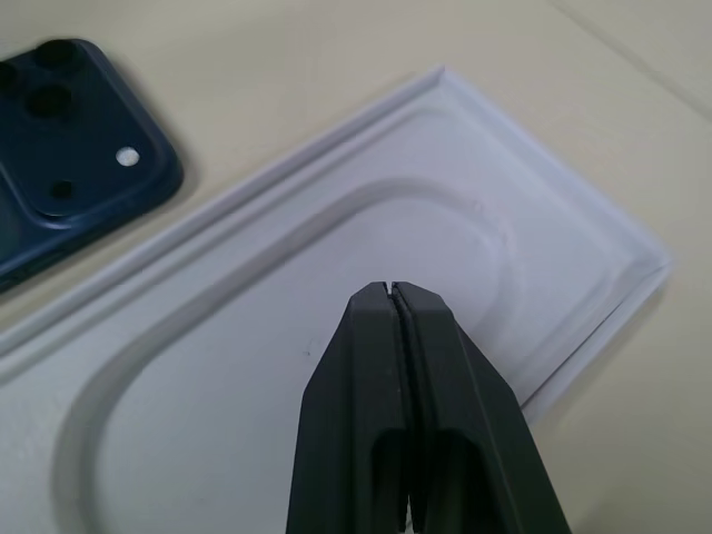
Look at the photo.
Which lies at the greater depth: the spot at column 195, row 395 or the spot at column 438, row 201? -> The spot at column 438, row 201
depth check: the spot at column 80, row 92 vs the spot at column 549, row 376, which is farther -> The spot at column 80, row 92
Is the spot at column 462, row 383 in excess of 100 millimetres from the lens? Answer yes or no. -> No
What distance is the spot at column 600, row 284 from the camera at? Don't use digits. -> One hundred eighteen millimetres
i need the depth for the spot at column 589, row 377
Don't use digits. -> One hundred five millimetres
